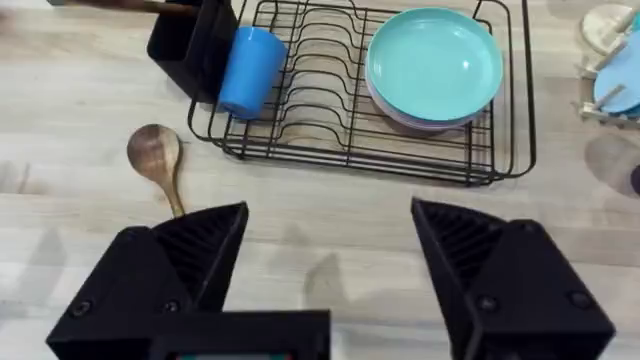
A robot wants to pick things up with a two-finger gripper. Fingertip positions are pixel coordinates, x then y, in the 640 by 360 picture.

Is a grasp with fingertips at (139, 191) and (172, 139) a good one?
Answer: No

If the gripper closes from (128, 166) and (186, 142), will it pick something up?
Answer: Yes

